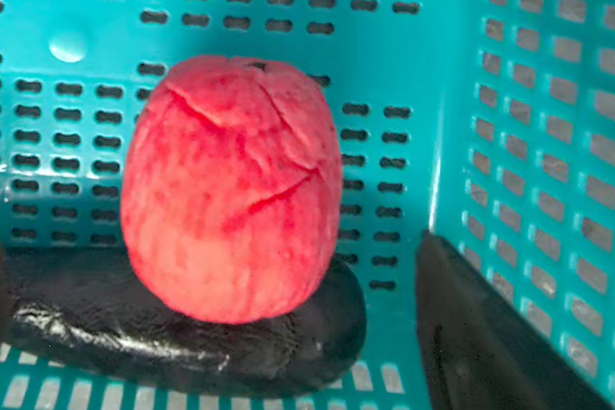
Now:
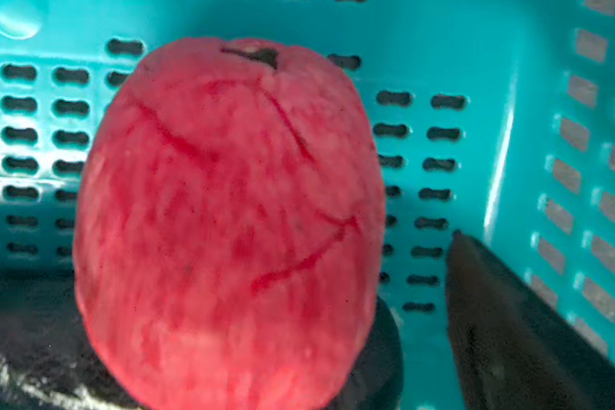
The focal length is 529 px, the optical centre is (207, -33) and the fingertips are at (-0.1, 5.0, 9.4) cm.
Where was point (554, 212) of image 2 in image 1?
[476, 192]
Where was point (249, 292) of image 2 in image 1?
[247, 212]
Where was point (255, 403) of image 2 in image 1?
[252, 294]
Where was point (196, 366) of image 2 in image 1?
[212, 265]
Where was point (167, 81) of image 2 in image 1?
[191, 76]
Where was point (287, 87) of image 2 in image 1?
[272, 81]
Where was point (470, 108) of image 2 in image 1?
[413, 116]
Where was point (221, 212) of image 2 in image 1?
[229, 159]
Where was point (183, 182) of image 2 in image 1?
[203, 139]
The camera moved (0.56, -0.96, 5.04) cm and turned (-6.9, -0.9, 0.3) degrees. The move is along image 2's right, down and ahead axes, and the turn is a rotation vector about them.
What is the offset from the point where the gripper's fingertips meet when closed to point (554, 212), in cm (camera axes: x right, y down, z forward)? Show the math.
In image 1: (476, 192)
Lens distortion: small
Corrected for the turn = (476, 192) rotated by (6.9, 0.9, -0.3) degrees = (476, 120)
Shift in y = 120 - 212 = -92 px
Pixels from centre = 120 - (-33) = 153 px
Depth = (focal length * move down - pixels from centre * move ahead) / shift = (529 * (-0.96) - 153 * 5.04) / (-92) = (-507.84 - 771.12) / (-92) = -1278.96 / (-92) = 13.9 cm
Right of the camera ~ 9.1 cm
Down from the camera ~ 6.0 cm
Offset = (right, down, depth) - fingertips = (9.1, 6.0, 13.9) - (-0.1, 5.0, 9.4) = (9.2, 1.0, 4.5) cm
Between the fingers? no
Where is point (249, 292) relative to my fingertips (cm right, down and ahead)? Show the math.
In image 1: (247, 212)
Lens distortion: small
Corrected for the turn = (247, 212) rotated by (6.9, 0.9, -0.3) degrees = (254, 138)
Shift in y = 138 - 292 = -154 px
Pixels from centre = 138 - (-33) = 171 px
Depth = (focal length * move down - pixels from centre * move ahead) / shift = (529 * (-0.96) - 171 * 5.04) / (-154) = (-507.84 - 861.84) / (-154) = -1369.68 / (-154) = 8.9 cm
Right of the camera ~ 0.7 cm
Down from the camera ~ 5.1 cm
Offset = (right, down, depth) - fingertips = (0.7, 5.1, 8.9) - (-0.1, 5.0, 9.4) = (0.8, 0.1, -0.5) cm
Between the fingers? yes
